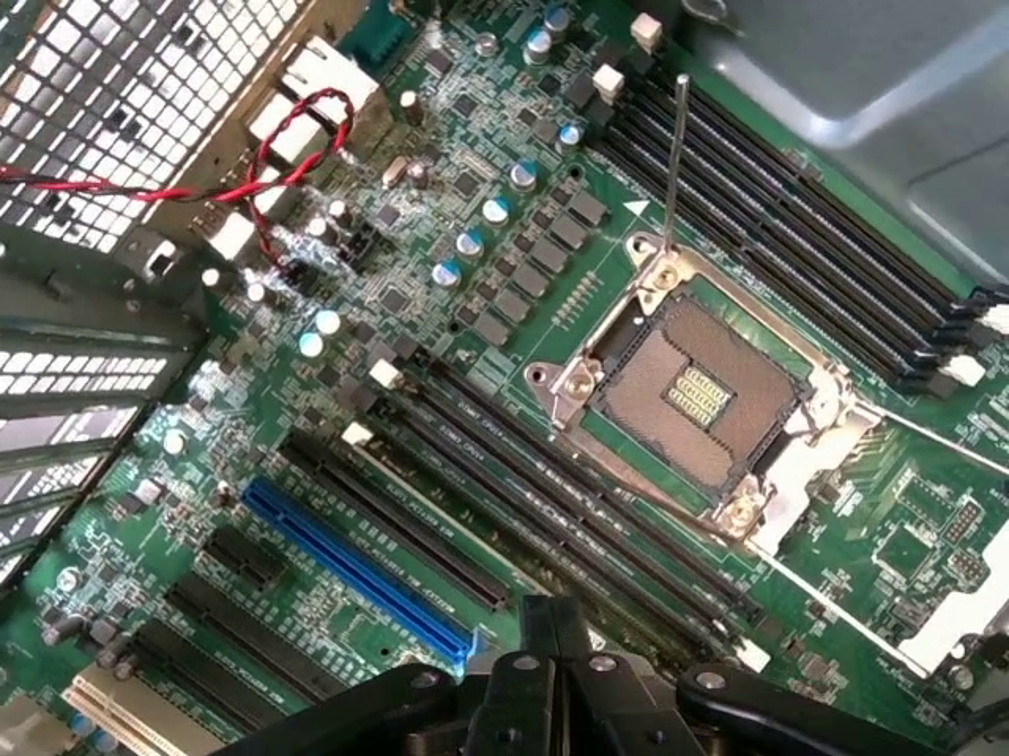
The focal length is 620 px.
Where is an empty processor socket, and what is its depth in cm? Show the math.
Position in the image: (694, 394)
Edge pixels: (631, 344), (767, 448)
Apparent size = √((767 - 631)² + (448 - 344)²) = 171 px
Physical size ≈ 5.9 cm
Depth = focal length × physical size / apparent size = 620 × 5.9 / 171 = 21.4 cm
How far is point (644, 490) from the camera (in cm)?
21.1
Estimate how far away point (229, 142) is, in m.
0.181
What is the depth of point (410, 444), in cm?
20.7
